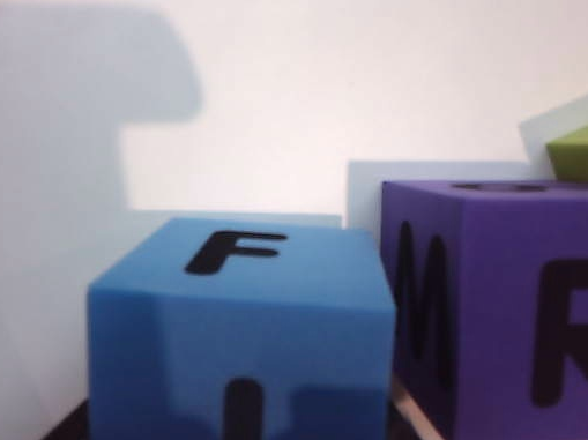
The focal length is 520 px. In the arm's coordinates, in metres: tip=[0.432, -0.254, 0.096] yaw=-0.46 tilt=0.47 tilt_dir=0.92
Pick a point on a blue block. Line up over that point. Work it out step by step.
Blue block: at (240, 337)
Spot straight below the gripper: (239, 413)
Gap right in the image ≈ 0.000 m
Gap up in the image ≈ 0.017 m
Image right, in the arm's axes = (cos(yaw), sin(yaw)) = (cos(-0.46), sin(-0.46)) = (0.896, -0.444)
Image up, in the arm's axes = (-sin(yaw), cos(yaw)) = (0.444, 0.896)
Move = gap right · image right + gap up · image up = 0.000 · (0.896, -0.444) + 0.017 · (0.444, 0.896) = (0.008, 0.015) m
Target = tip + move = (0.432, -0.254) + (0.008, 0.015) = (0.440, -0.239) m
Length of the move = √(0.008² + 0.015²) = 0.017 m
Lined up before the move (within 0.02 m)? 0.017 < 0.02, so yes
